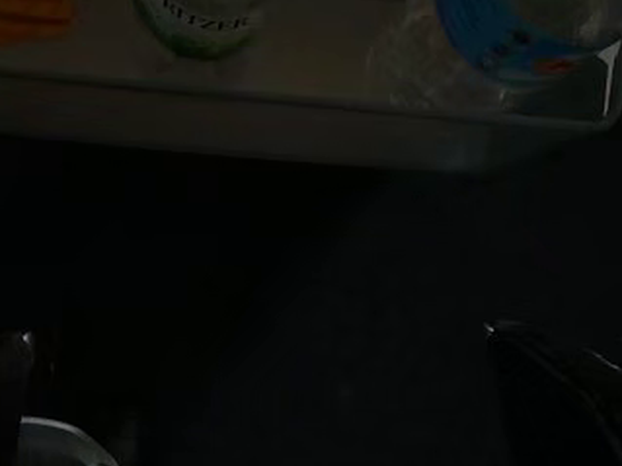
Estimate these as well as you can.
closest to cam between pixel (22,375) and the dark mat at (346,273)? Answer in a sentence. Pixel (22,375) and the dark mat at (346,273) differ in depth, and the closer of them is pixel (22,375).
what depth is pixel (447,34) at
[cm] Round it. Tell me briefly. Pixel (447,34) is at a depth of 26 cm.
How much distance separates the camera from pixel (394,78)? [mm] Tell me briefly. Pixel (394,78) appears at a camera distance of 308 mm.
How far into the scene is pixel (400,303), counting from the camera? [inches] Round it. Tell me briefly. Pixel (400,303) has a depth from the camera of 25 in.
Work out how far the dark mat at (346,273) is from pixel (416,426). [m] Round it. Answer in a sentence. The direct distance between the dark mat at (346,273) and pixel (416,426) works out to 0.13 m.
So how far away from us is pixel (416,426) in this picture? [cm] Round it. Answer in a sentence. The estimated depth of pixel (416,426) from the camera is 64 cm.
